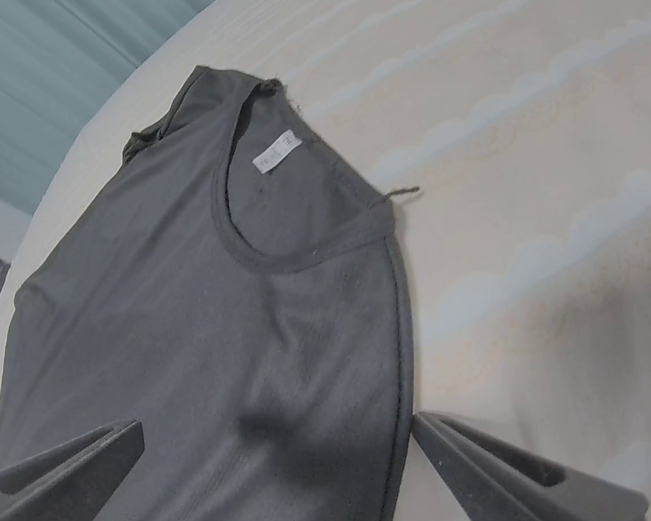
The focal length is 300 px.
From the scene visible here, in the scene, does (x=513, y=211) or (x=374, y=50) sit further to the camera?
(x=374, y=50)

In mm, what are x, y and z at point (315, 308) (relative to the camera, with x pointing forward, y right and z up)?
(122, -4, -20)

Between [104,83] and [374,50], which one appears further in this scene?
[104,83]

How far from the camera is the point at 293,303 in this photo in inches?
5.01

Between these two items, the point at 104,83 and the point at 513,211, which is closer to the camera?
the point at 513,211

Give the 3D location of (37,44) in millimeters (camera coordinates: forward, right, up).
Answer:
(847, -1395, 1161)

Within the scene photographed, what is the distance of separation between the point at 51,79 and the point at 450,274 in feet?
6.68

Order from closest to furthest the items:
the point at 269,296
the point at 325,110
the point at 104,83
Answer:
1. the point at 269,296
2. the point at 325,110
3. the point at 104,83

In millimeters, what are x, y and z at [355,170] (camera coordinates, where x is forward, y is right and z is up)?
(146, 15, 44)

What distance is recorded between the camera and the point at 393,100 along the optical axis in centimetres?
16.2

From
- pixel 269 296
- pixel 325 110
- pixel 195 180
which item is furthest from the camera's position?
pixel 195 180

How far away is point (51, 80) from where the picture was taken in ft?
3.38

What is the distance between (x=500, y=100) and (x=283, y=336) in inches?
6.09

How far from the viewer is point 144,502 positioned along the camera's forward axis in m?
0.11

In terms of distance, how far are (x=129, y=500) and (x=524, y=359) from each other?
20.0 cm

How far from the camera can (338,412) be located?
9.8cm

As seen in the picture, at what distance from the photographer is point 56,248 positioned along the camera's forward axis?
0.35 metres

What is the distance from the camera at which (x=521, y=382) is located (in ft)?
0.27

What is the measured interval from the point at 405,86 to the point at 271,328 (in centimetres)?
15.6

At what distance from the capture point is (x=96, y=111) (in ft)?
4.23

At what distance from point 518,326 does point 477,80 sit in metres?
0.13

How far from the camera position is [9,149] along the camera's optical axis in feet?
3.96
